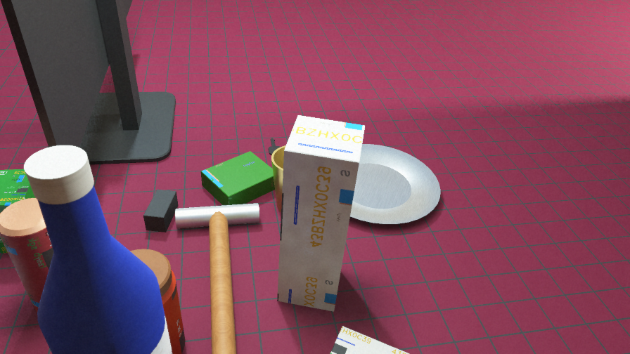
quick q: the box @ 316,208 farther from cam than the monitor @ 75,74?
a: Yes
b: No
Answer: b
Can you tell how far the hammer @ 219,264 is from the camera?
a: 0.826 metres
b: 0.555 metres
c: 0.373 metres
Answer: b
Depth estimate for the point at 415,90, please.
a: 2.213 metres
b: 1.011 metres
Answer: b
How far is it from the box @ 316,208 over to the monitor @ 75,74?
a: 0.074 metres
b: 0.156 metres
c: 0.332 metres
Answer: c
